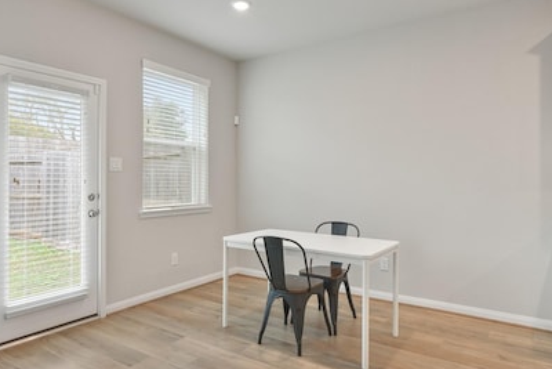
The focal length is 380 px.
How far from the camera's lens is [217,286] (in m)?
4.38

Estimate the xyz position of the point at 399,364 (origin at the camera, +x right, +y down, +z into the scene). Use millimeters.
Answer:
(836, 1204, 2525)

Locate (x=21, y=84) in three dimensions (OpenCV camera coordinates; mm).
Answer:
(-1879, -739, 2868)

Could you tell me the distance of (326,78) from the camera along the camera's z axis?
4170 millimetres

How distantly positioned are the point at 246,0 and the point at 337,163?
1.86m

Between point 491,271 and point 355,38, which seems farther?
point 355,38

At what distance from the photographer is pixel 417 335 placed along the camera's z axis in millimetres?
2976

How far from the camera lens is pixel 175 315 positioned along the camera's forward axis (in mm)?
3450

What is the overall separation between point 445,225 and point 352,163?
111cm

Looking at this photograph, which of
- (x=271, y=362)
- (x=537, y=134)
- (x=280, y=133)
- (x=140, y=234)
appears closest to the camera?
(x=271, y=362)

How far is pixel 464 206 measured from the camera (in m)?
3.38

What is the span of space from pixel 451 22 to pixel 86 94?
3.32 meters

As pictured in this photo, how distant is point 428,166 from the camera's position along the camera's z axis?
11.6 ft

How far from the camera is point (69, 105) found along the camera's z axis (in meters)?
3.18

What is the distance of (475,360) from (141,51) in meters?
3.88

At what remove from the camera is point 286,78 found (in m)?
4.50

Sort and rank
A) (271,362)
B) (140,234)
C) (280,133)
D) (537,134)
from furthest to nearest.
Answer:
(280,133)
(140,234)
(537,134)
(271,362)

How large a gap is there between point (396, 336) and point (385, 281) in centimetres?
93

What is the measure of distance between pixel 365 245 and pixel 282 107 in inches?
89.4

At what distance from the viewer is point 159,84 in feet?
13.1

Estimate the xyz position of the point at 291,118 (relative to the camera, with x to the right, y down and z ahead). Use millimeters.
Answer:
(198, -787, 4459)

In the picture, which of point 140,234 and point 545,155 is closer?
point 545,155

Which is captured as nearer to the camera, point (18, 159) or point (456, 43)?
point (18, 159)
